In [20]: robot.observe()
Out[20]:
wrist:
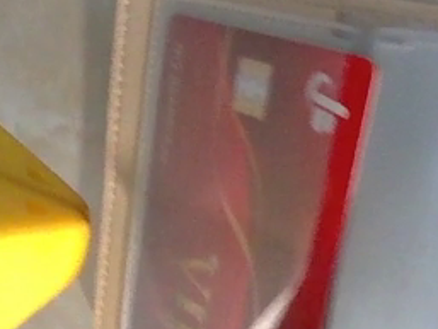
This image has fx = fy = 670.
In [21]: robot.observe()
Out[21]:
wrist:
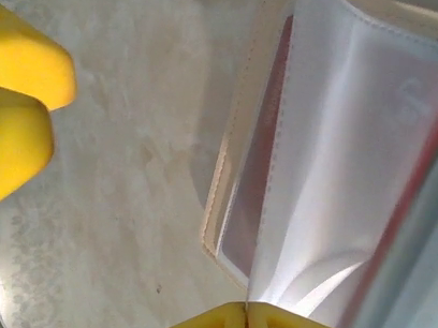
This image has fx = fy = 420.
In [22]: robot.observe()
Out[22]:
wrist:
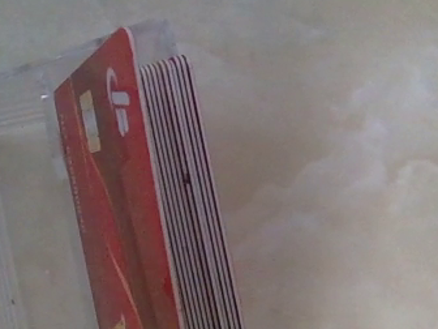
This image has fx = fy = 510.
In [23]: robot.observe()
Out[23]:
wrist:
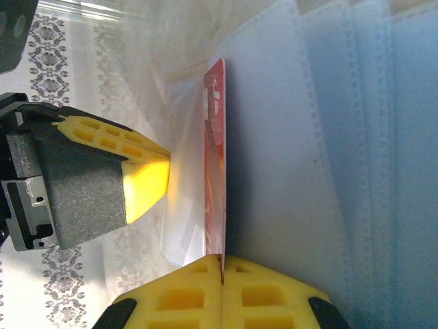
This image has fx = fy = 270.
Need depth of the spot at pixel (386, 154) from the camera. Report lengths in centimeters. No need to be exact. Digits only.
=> 6
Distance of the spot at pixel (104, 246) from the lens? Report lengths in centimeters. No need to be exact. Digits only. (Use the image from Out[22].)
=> 11
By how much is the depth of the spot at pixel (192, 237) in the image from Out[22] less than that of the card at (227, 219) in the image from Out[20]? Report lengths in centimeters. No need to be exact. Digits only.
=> 5
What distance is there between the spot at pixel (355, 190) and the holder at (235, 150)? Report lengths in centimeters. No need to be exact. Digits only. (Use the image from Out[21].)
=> 6
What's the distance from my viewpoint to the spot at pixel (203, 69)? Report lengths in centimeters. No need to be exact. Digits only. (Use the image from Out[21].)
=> 17
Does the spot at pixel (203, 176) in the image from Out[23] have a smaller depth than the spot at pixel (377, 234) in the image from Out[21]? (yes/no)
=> No
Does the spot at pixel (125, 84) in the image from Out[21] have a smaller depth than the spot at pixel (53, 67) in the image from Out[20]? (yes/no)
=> No
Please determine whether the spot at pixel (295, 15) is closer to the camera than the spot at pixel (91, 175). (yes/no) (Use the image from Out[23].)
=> Yes
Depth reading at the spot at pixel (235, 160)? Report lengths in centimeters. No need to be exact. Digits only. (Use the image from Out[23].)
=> 11
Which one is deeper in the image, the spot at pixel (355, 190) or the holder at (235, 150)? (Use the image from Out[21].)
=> holder at (235, 150)
